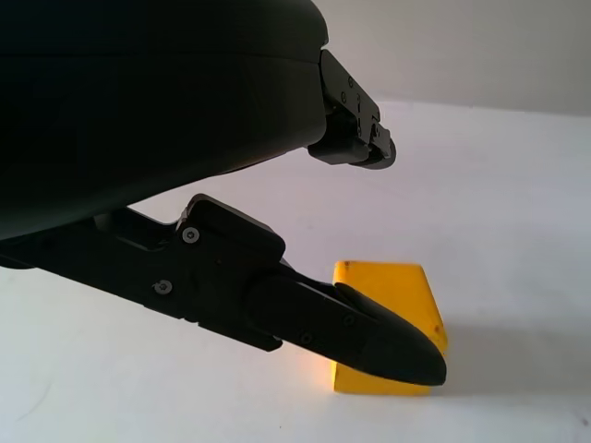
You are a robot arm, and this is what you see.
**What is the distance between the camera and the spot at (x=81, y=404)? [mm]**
164 millimeters.

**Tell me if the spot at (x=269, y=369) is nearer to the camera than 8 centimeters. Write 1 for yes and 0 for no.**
0

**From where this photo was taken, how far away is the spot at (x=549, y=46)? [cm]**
31.6 centimeters.

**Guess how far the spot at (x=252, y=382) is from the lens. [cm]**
17.1 centimeters.

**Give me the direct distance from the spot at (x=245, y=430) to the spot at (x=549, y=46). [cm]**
38.2 centimeters.

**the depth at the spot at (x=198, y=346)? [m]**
0.184 meters.

